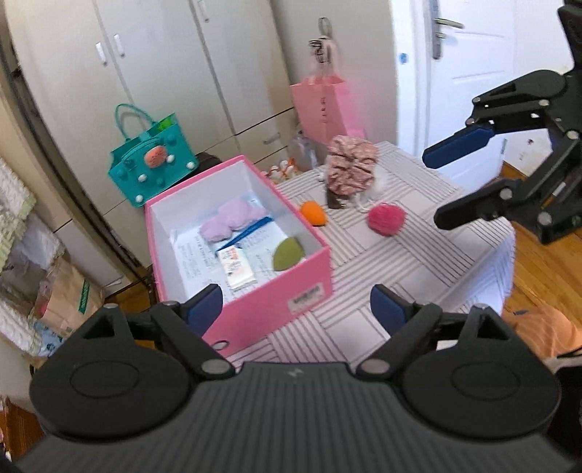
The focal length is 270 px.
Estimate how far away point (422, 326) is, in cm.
7.9
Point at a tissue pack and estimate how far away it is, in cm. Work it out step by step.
Position in the image: (238, 267)
Edges: (225, 271), (249, 262)
Size in pixels = sqrt((249 - 225)^2 + (271 - 262)^2) = 26 px
Actual size: about 4.1 cm
Distance = focal length * actual size / size in pixels = 270 * 4.1 / 26 = 42.6 cm
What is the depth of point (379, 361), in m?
0.062
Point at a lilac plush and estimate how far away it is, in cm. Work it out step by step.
Position in the image: (233, 222)
Edges: (202, 236), (253, 205)
Size in pixels = sqrt((253 - 202)^2 + (236 - 205)^2) = 60 px
Actual size: about 10.4 cm
Distance = focal length * actual size / size in pixels = 270 * 10.4 / 60 = 46.8 cm
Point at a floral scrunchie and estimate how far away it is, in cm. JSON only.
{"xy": [351, 166], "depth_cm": 46.6}
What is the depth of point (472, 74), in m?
0.779
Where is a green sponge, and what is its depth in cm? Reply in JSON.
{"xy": [286, 254], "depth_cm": 41.1}
